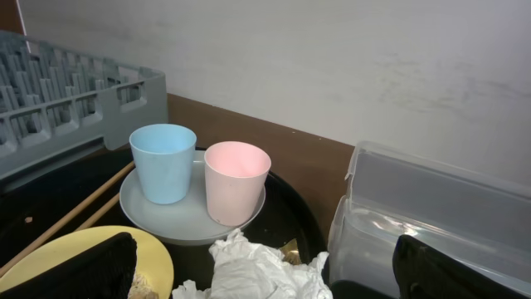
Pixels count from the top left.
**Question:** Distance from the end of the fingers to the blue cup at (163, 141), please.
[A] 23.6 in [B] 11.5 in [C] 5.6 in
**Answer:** B

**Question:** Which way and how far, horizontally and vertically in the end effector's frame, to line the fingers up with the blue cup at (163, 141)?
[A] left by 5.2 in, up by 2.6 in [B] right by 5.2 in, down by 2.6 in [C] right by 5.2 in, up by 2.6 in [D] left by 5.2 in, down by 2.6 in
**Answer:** D

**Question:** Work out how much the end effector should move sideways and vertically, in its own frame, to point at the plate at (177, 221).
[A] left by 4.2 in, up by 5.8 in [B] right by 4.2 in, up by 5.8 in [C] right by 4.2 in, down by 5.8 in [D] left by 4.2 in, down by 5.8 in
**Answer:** D

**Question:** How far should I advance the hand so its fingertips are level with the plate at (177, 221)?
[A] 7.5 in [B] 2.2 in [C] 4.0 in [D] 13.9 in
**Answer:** A

